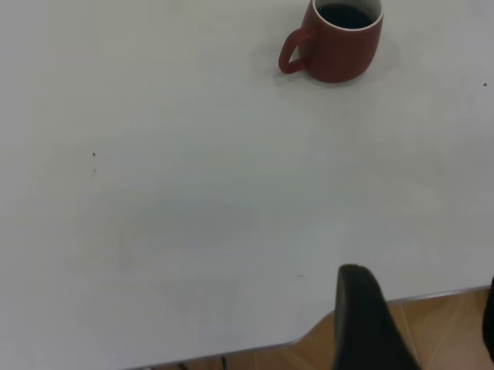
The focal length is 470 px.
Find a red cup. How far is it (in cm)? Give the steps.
Position in the image: (336, 54)
Opposite edges: (285, 41), (378, 41)
Apparent size = 378 - 285 = 93 px
True size: about 10.3 cm
Depth = focal length * true size / apparent size = 470 * 10.3 / 93 = 52.1 cm
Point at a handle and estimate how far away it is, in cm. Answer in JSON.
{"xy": [302, 35], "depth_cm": 50.2}
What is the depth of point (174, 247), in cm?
48.2
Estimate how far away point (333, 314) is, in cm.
45.8
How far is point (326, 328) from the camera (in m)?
0.46
